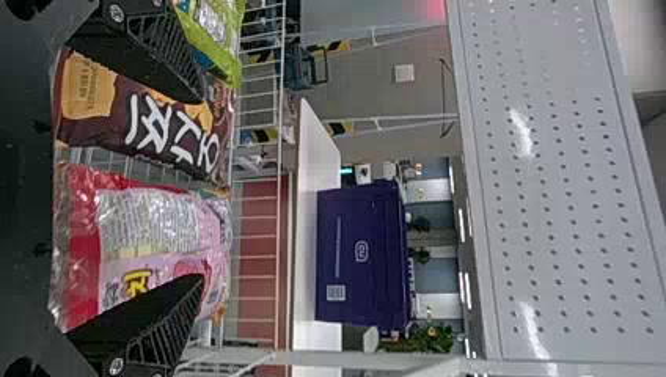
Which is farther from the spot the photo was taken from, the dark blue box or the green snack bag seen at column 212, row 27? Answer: The dark blue box.
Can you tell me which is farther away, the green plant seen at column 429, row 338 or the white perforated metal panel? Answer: The green plant.
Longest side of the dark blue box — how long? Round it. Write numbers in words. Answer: Forty-nine centimetres.
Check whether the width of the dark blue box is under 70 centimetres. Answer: Yes.
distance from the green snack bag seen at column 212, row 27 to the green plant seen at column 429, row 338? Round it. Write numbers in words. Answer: Eight hundred seventy-five centimetres.
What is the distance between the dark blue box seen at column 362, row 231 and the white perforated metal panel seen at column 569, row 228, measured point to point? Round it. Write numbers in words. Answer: Ninety-two centimetres.
